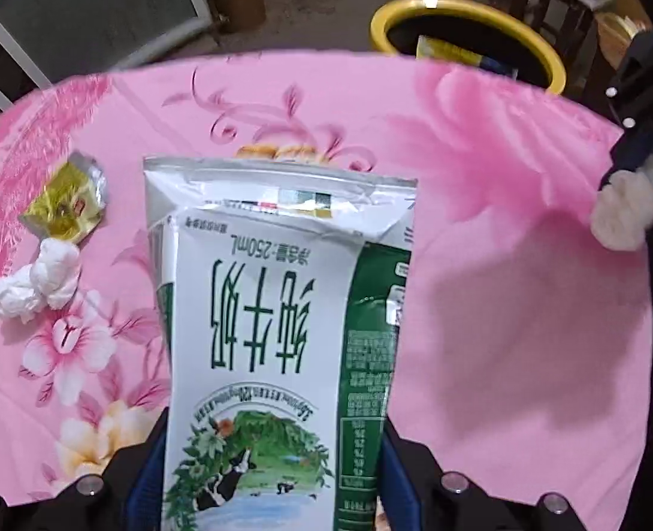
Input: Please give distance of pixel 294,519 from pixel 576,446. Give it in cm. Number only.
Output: 21.4
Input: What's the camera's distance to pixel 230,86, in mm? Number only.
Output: 326
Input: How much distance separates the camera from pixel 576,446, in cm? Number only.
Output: 18.3
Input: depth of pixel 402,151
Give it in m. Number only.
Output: 0.280
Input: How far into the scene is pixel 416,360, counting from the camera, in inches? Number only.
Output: 8.5
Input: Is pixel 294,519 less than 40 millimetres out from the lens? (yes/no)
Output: no
